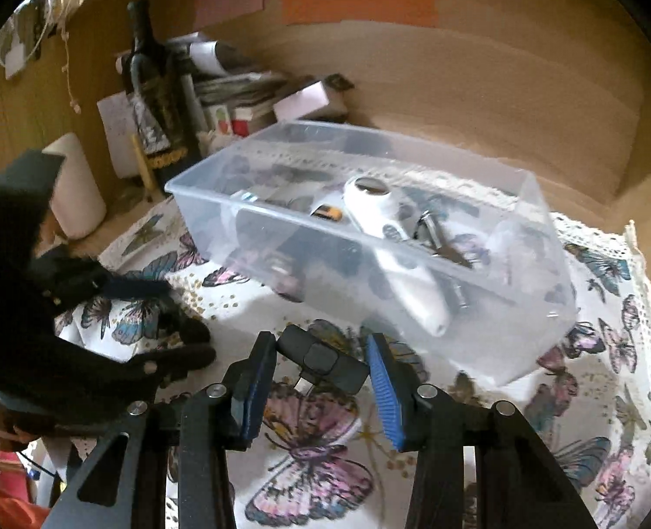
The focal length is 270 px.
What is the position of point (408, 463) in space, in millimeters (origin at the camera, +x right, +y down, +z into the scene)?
(44, 101, 105)

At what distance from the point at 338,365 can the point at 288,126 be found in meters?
0.246

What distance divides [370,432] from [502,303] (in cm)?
9.2

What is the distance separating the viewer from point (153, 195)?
329 millimetres

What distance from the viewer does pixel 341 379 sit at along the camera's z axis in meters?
0.110

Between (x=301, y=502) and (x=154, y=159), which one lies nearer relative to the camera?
(x=301, y=502)

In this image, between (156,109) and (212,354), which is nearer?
(212,354)

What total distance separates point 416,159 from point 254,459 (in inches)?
10.69

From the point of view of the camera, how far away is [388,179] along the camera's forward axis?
0.297m

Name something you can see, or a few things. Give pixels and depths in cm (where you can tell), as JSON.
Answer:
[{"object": "butterfly-print tablecloth", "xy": [588, 400]}, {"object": "black rectangular gadget", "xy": [322, 363], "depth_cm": 11.4}]

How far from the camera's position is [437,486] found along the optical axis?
4.0 centimetres

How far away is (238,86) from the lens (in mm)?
251

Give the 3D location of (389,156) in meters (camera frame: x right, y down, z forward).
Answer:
(0.065, -0.112, 0.255)

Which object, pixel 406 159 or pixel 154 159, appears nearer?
pixel 406 159

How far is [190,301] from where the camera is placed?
18.2 cm

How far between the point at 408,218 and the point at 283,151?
0.157 metres

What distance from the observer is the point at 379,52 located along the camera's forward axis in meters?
0.262

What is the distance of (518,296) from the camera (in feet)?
0.289
